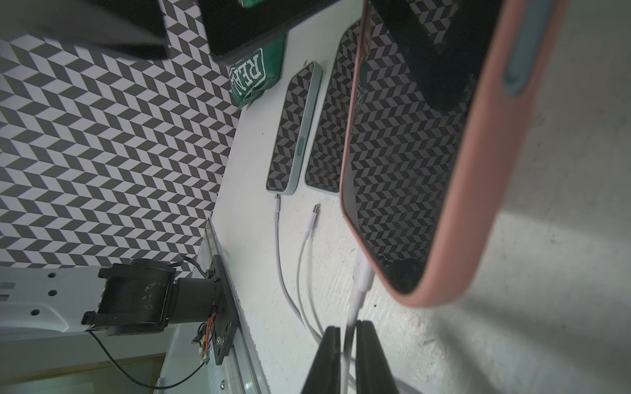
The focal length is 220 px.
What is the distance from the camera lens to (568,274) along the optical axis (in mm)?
79

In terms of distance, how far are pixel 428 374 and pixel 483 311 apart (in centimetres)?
4.1

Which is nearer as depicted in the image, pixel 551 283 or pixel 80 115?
pixel 551 283

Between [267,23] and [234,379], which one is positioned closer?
[267,23]

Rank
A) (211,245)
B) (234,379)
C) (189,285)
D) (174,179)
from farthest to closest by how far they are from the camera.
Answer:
(174,179), (211,245), (189,285), (234,379)

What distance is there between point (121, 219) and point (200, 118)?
27.9cm

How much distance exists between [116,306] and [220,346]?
0.126m

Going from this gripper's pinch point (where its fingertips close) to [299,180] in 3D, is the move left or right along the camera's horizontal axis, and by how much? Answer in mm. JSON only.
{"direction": "left", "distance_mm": 31}

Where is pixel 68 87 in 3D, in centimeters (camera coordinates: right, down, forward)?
(-46.5, -19.5, 40.2)

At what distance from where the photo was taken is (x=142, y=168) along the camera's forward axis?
49.4 centimetres

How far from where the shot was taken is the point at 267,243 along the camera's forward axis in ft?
0.888

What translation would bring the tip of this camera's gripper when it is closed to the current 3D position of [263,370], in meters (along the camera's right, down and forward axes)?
(-0.065, 0.107, 0.126)

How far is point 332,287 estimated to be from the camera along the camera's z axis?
0.556 feet

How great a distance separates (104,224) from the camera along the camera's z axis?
0.487 metres

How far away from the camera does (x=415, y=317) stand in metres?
0.118

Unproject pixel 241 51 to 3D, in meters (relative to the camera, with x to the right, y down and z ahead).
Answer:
(-0.033, -0.056, 0.088)

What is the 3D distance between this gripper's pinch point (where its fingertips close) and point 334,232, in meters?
0.090

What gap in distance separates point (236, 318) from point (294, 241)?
0.472 feet

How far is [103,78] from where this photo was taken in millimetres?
421

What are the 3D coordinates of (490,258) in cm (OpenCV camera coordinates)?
(7.4, 2.3, 9.8)

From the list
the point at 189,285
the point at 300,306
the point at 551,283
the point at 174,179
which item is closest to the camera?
the point at 551,283

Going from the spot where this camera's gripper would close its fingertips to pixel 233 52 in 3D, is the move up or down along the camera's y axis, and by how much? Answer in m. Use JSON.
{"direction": "up", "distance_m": 0.107}

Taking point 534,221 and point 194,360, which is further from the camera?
point 194,360

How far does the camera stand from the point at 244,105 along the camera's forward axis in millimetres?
465

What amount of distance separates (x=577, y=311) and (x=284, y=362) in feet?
0.653

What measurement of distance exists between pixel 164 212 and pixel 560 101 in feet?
2.199

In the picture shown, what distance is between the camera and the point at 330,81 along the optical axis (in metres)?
0.211
